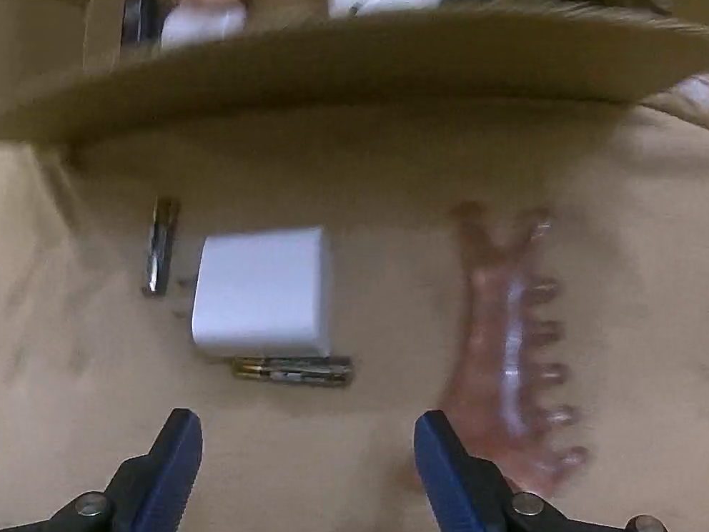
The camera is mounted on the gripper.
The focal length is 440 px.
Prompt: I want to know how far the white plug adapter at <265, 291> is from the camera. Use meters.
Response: 0.138 meters

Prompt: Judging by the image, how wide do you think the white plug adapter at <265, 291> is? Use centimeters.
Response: 4.3 centimeters

